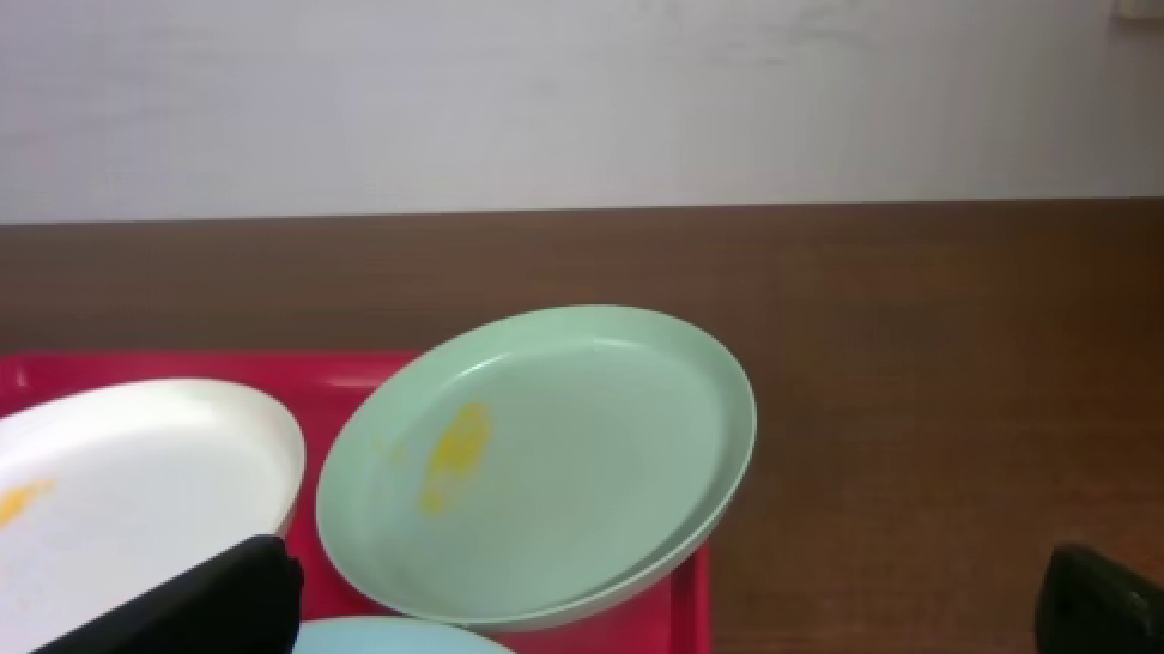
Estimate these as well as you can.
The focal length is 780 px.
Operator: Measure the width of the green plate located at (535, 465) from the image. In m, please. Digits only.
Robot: 0.184
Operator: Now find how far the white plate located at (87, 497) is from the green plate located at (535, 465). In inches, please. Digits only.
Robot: 7.9
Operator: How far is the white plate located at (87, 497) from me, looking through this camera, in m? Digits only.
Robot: 0.346
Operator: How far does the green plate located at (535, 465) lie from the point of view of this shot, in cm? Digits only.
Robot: 34.8
